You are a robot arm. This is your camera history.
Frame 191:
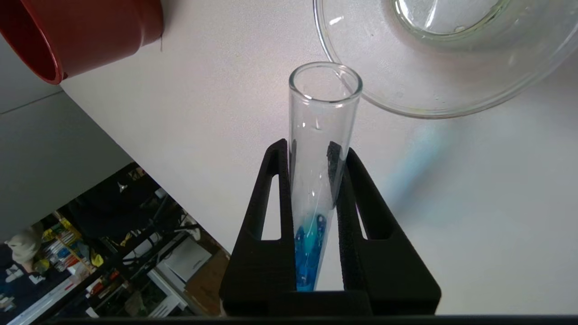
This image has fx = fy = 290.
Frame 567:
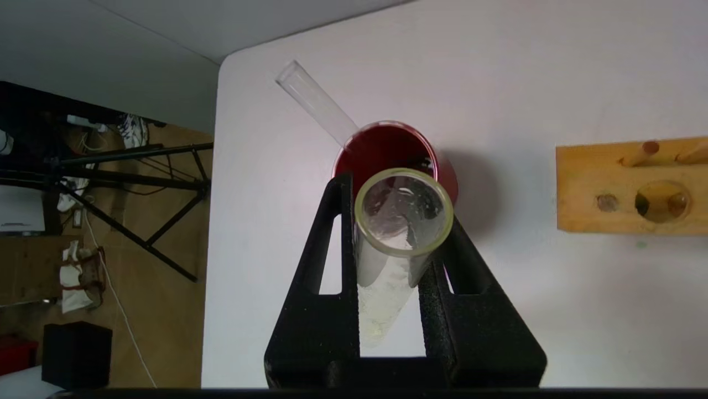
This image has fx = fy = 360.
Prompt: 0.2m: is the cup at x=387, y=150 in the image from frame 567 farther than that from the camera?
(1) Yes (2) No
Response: (1)

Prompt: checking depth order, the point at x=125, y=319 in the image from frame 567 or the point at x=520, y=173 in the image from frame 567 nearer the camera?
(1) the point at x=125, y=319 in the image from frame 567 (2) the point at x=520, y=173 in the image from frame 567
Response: (2)

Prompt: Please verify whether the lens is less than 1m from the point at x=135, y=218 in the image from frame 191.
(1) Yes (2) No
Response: (2)

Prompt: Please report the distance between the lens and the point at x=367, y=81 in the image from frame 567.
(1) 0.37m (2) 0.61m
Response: (1)

